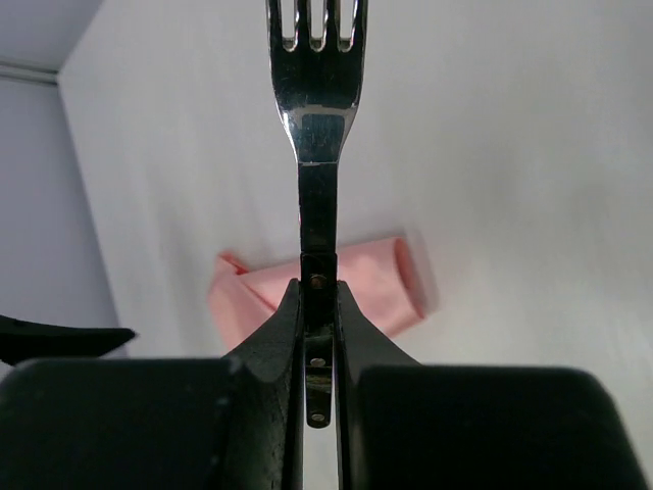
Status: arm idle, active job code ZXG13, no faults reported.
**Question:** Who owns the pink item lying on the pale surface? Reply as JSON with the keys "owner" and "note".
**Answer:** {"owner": null, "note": "The photo can't show who owns it."}

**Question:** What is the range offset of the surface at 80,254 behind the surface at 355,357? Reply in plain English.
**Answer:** Just about 24.6 in.

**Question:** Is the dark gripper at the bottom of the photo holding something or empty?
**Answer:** The gripper is holding something between its fingers.

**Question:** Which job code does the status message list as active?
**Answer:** ZXG13

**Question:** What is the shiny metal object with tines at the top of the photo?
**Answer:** A fork

